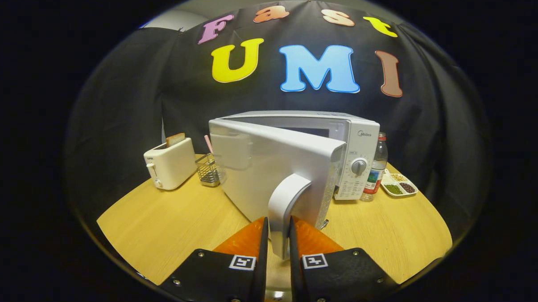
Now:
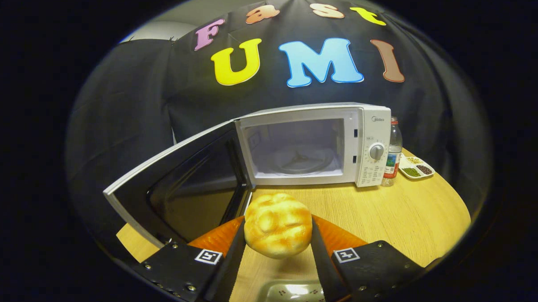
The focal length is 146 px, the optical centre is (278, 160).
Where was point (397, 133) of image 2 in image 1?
[383, 150]
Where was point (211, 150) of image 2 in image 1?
moved
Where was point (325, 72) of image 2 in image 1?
[321, 79]
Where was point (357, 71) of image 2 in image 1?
[354, 82]
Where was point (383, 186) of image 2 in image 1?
[362, 201]
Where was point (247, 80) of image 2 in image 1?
[242, 79]
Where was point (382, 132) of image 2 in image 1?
[367, 148]
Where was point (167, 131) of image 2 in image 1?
[157, 122]
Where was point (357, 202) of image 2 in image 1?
[333, 215]
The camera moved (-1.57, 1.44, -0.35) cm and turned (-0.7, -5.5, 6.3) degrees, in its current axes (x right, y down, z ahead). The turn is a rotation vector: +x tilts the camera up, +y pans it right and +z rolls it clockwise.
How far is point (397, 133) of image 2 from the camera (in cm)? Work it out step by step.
Same point in image 1: (383, 150)
Lens distortion: too large to triangulate
Depth by eye ≈ 28.3 cm
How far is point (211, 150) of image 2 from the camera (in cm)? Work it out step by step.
Same point in image 1: it moved, so can't triangulate
Depth by eye ≈ 23.5 cm
